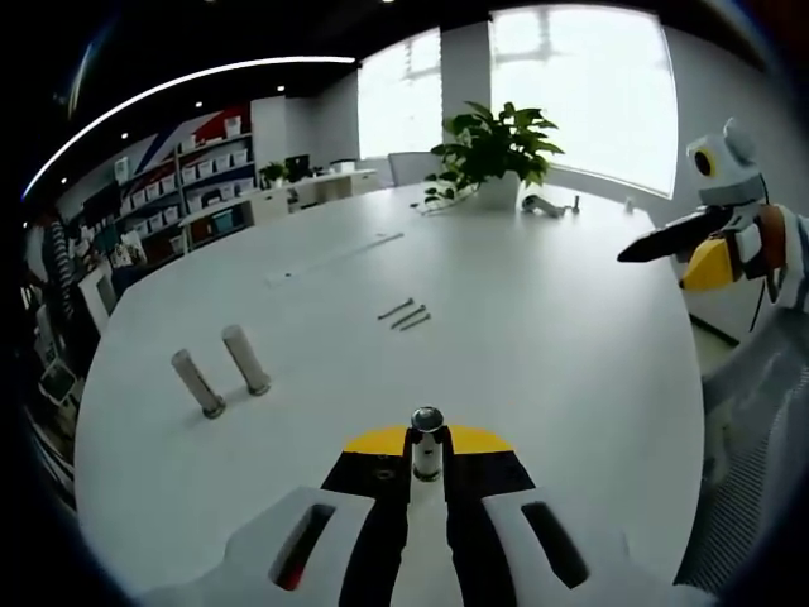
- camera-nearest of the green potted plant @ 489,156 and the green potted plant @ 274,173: The green potted plant @ 489,156
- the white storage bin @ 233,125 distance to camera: 295 centimeters
